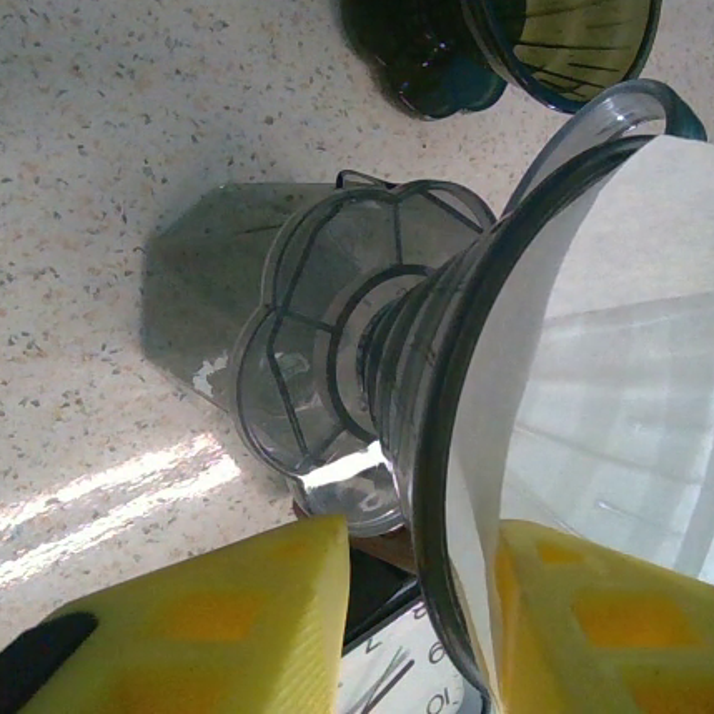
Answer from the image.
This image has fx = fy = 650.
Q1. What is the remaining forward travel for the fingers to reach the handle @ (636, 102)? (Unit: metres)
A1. Depth-wise, along the approach, the handle @ (636, 102) lies in front of the fingers by 0.076m.

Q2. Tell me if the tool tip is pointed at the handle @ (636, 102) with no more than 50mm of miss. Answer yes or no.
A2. No.

